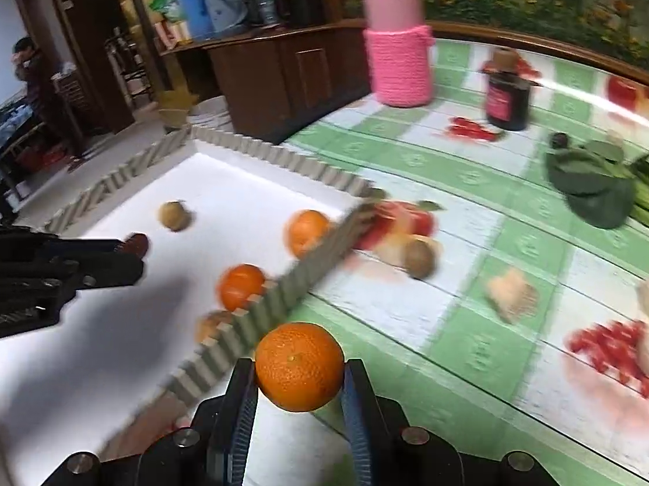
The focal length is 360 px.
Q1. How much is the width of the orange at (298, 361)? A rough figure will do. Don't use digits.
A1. Three centimetres

